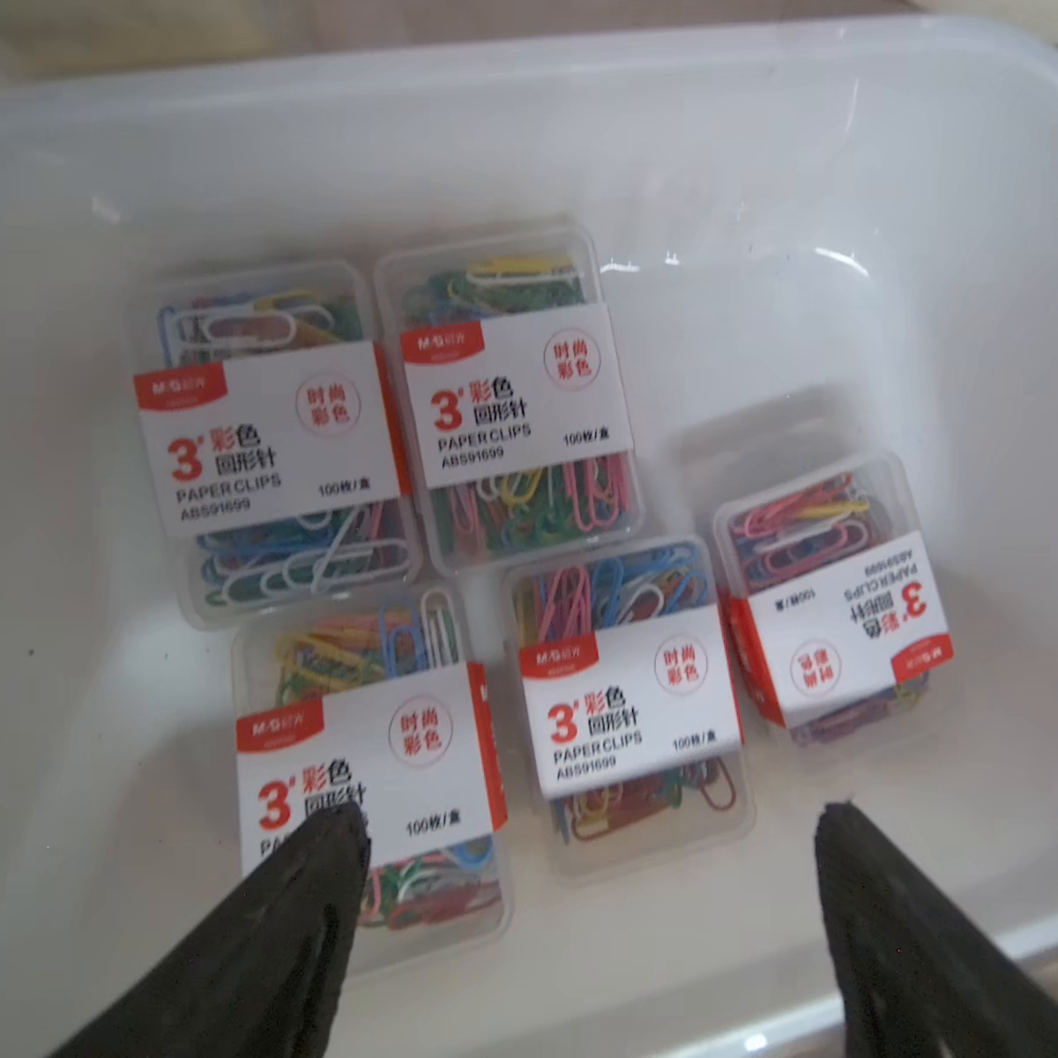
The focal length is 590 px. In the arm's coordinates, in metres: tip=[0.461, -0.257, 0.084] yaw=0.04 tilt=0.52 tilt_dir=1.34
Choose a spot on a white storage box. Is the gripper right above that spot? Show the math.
White storage box: at (874, 211)
Where the gripper would land: (553, 764)
Gap right in the image ~ 0.082 m
Gap up in the image ~ 0.122 m
Image right, in the arm's axes = (cos(yaw), sin(yaw)) = (cos(0.04), sin(0.04)) = (0.999, 0.040)
Image up, in the arm's axes = (-sin(yaw), cos(yaw)) = (-0.040, 0.999)
Move = gap right * image right + gap up * image up = 0.082 * (0.999, 0.040) + 0.122 * (-0.040, 0.999) = (0.077, 0.125) m
Target = tip + move = (0.461, -0.257) + (0.077, 0.125) = (0.538, -0.132) m
Distance to move = sqrt(0.077**2 + 0.125**2) = 0.147 m
Lined up (within 0.02 m)? 0.147 >= 0.02, so no
